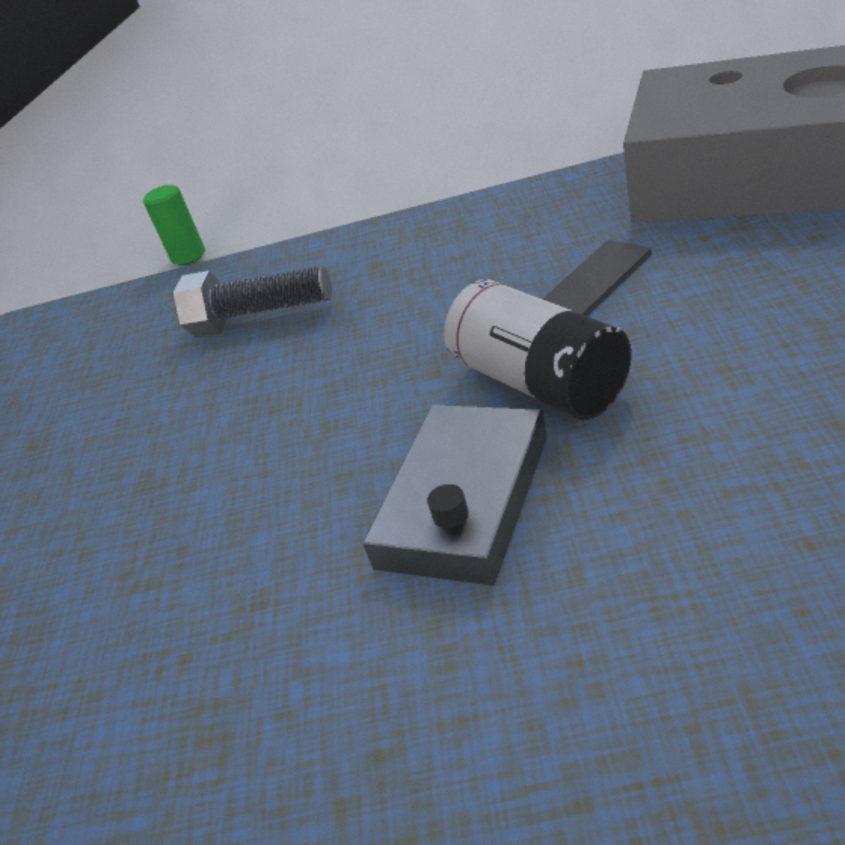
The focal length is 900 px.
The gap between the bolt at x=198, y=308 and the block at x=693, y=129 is 137 mm.
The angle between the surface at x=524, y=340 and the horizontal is 40 degrees.
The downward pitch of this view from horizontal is 38 degrees.
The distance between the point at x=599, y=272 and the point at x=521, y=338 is 85 mm.
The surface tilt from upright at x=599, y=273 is 90 degrees.
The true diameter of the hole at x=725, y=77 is 14 mm.
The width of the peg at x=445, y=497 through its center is 11 mm.
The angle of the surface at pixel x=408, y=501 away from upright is 90 degrees.
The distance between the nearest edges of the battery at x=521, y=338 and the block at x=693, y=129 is 91 mm.
